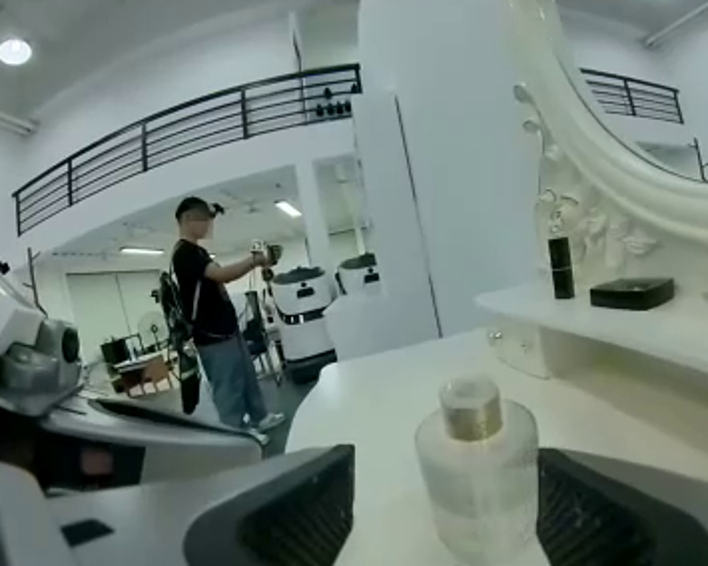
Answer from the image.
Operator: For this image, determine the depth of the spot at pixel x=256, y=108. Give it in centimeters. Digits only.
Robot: 373.3
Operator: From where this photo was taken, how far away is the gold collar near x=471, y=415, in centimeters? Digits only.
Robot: 12.6
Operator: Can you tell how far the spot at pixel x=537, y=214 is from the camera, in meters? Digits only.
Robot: 0.399
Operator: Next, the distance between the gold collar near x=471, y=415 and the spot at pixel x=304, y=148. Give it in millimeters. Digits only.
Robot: 3831
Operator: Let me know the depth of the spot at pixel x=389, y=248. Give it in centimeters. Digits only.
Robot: 161.7
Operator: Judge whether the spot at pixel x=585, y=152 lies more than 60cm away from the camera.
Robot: No
